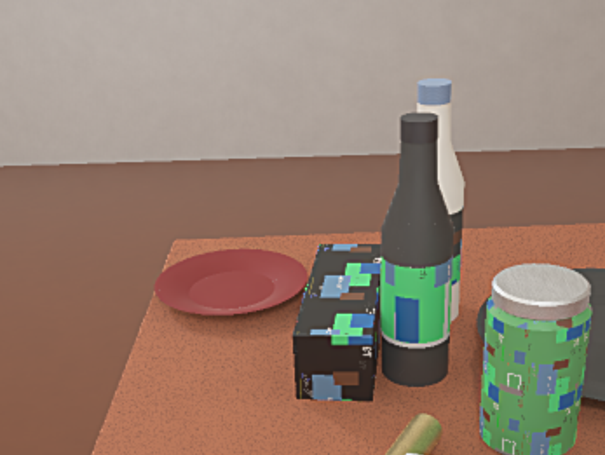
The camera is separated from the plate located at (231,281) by 97.3 centimeters.
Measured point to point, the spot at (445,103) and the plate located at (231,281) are 31.8 centimeters apart.
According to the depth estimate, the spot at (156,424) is 72.4 centimeters from the camera.
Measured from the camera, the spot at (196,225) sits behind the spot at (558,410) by 228.8 centimeters.
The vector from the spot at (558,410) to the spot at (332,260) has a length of 29.6 centimeters.
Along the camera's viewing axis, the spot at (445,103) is 80.1 centimeters out.
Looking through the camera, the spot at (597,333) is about 82.6 centimeters away.
